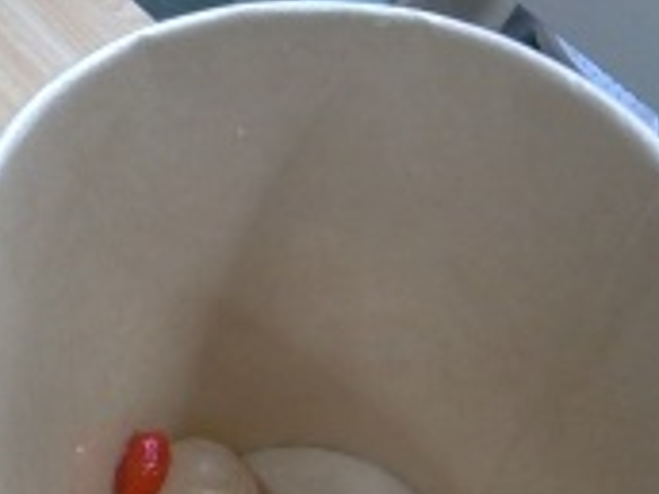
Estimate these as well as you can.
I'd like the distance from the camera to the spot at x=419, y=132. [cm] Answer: ~10.8 centimeters
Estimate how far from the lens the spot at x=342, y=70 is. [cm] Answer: ~10.3 centimeters
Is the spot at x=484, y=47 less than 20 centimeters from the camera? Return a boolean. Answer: True
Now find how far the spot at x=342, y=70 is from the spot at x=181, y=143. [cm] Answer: ~2.1 centimeters
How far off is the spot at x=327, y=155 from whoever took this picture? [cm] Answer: ~11.5 centimeters
